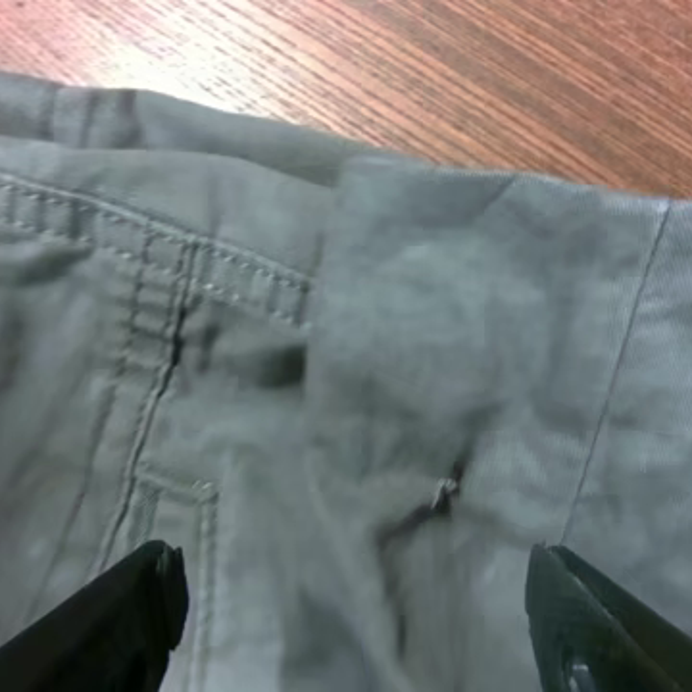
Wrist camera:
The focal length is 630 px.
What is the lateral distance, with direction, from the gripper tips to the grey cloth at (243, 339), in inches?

Left by 1 inch.

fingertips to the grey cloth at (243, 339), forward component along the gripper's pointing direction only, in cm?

7 centimeters.

